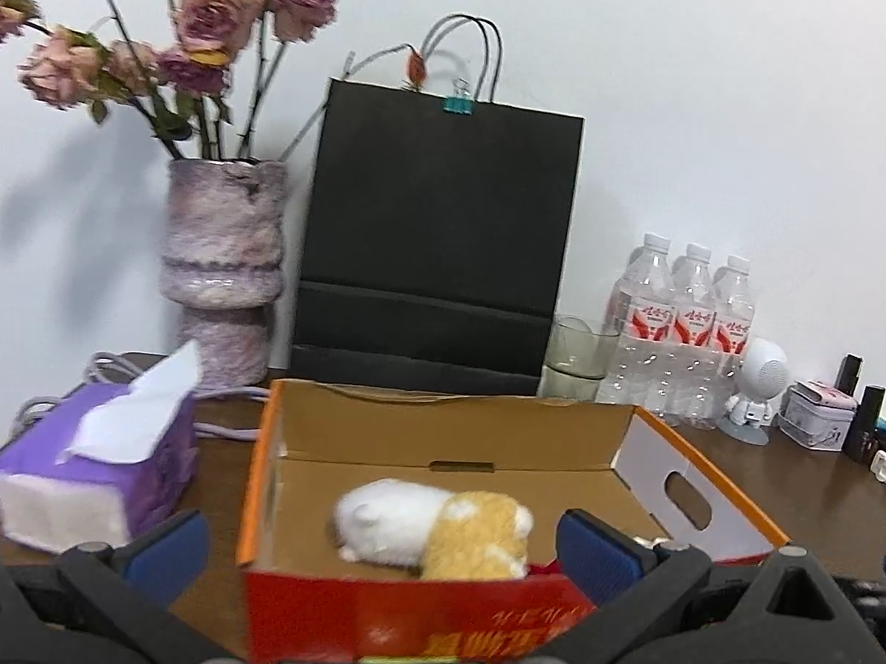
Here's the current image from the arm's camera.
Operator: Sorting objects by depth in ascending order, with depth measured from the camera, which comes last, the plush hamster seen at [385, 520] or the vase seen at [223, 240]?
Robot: the vase
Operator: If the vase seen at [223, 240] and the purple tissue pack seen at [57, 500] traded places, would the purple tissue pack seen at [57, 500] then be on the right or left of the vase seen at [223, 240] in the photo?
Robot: right
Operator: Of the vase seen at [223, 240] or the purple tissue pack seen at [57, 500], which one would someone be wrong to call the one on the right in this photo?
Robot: the purple tissue pack
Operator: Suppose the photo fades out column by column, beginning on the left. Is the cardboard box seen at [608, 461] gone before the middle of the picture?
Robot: no
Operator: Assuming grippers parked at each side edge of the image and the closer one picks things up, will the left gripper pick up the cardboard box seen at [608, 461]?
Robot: no
